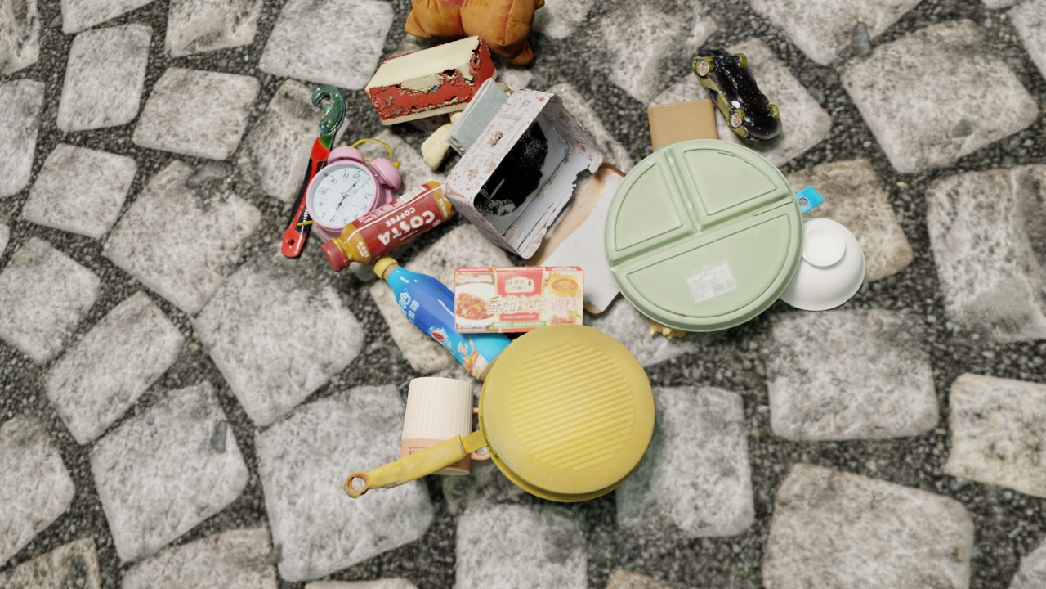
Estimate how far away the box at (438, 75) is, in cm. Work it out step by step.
Edge pixels: (369, 99), (494, 66)
Physical size ≈ 17.7 cm
Size in pixels = √((494 − 369)² + (99 − 66)²) = 129 px
Focal length ≈ 750 px
Depth = focal length × physical size ÷ size in pixels = 750 × 17.7 ÷ 129 = 102.9 cm
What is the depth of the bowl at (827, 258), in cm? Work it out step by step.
Edge pixels: (838, 222), (810, 311)
Physical size ≈ 10.9 cm
Size in pixels = √((838 − 810)² + (311 − 222)²) = 93 px
Depth = focal length × physical size ÷ size in pixels = 750 × 10.9 ÷ 93 = 87.9 cm
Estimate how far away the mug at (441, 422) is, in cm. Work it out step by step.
Edge pixels: (439, 376), (439, 474)
Physical size ≈ 11.8 cm
Size in pixels = 474 − 376 = 98 px
Depth = focal length × physical size ÷ size in pixels = 750 × 11.8 ÷ 98 = 90.3 cm
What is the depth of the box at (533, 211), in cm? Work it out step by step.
Edge pixels: (450, 171), (618, 294)
Physical size ≈ 26.5 cm
Size in pixels = √((618 − 450)² + (294 − 171)²) = 208 px
Depth = focal length × physical size ÷ size in pixels = 750 × 26.5 ÷ 208 = 95.6 cm
